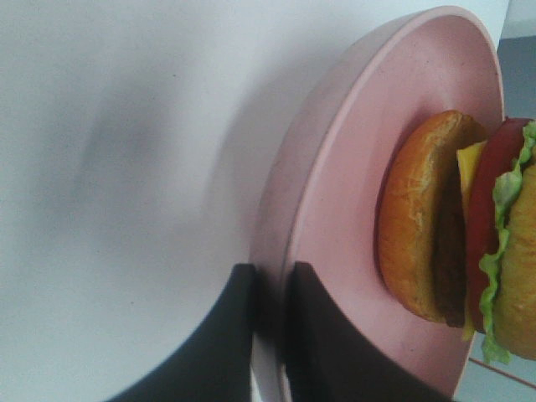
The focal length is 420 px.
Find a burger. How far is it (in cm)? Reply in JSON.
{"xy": [456, 239], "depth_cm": 17.7}
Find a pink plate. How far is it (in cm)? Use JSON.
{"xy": [429, 62], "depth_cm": 17.9}
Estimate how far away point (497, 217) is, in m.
0.156
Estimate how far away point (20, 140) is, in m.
0.145
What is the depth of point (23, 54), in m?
0.144
